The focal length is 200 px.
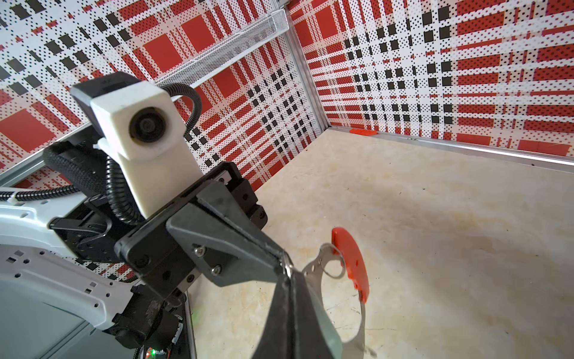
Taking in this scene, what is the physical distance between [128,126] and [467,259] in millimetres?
456

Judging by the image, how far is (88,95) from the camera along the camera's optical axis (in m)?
0.101

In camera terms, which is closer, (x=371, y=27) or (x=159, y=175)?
(x=159, y=175)

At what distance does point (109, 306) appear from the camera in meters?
0.351

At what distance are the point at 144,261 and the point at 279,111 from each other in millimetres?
739

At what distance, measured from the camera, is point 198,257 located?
0.457 feet

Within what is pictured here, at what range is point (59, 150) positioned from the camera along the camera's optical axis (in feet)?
0.570

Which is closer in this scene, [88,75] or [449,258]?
[449,258]

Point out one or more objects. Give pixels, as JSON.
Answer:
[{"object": "keyring", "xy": [314, 267]}]

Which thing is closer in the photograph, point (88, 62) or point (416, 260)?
point (416, 260)

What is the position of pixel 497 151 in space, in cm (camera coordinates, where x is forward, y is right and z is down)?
(45.2, 46.7, -5.1)

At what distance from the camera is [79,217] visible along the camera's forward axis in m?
0.236

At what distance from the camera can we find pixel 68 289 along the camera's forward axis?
1.065 ft

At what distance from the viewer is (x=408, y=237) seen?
38.9 centimetres

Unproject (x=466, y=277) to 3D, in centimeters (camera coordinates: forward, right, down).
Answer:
(30.9, 27.1, 14.7)

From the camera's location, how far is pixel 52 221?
0.230m

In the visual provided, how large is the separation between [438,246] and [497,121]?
1.045ft

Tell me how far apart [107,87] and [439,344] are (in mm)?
428
